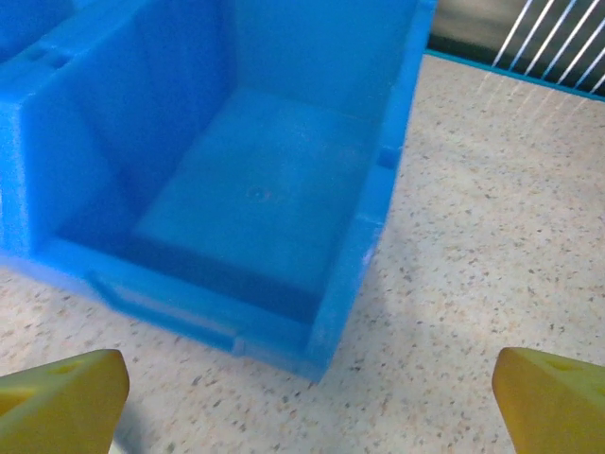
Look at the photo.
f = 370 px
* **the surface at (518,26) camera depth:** 379 millimetres
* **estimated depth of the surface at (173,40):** 218 millimetres
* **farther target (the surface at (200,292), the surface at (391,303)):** the surface at (391,303)
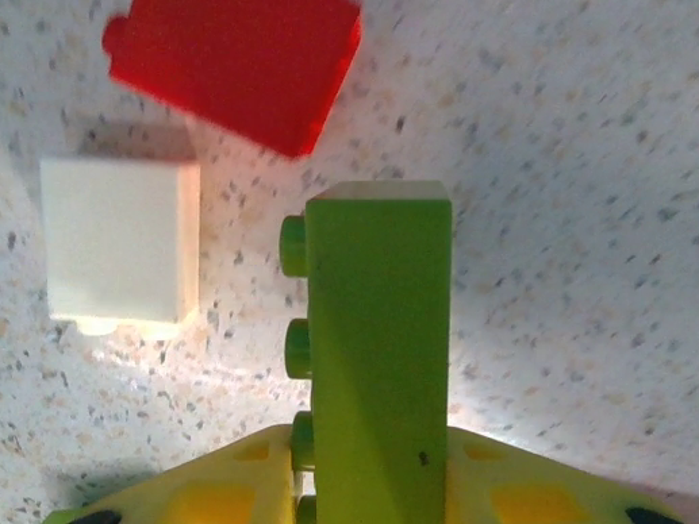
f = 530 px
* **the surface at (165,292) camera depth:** 124 millimetres
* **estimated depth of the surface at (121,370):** 145 millimetres
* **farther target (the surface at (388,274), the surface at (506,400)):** the surface at (506,400)
